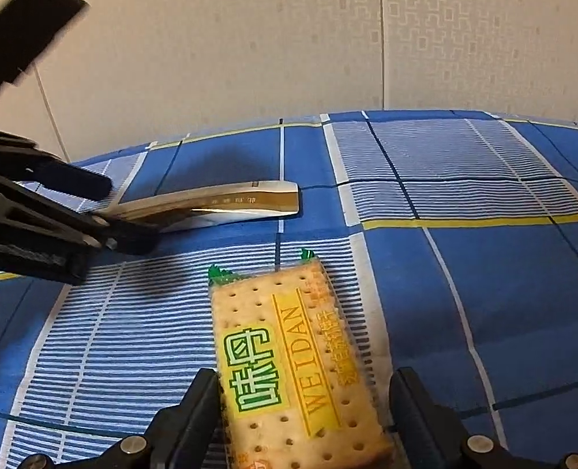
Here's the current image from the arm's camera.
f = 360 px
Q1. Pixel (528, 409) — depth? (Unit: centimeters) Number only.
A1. 9.5

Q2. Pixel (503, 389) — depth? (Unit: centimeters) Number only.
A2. 10.4

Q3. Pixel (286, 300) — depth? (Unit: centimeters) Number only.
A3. 13.2

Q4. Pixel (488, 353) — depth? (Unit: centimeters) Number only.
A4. 11.8

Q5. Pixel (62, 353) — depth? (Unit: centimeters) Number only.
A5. 14.4

